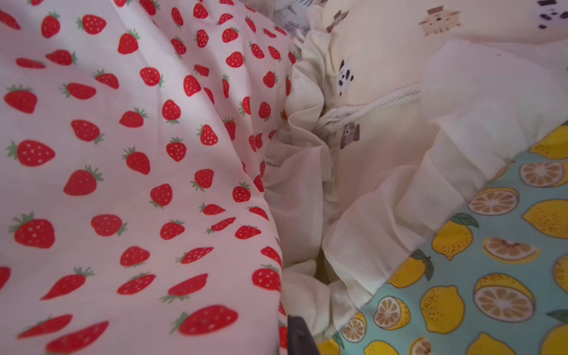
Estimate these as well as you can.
Of pixel (491, 60) and pixel (508, 348), the one nearer the lens is pixel (508, 348).
Of pixel (320, 72) and pixel (418, 212), the one nearer the lens is pixel (418, 212).
Of pixel (336, 202) and pixel (101, 92), the one nearer the lens is pixel (101, 92).
The distance separating pixel (491, 60) and pixel (508, 348) is roughly 0.146 metres.
The camera is separated from pixel (357, 344) by 0.162 metres.
distance from pixel (101, 92) to pixel (418, 212) is roughly 0.231 metres
The Euclidean distance from pixel (336, 202) to pixel (320, 72) measures 0.145 metres.
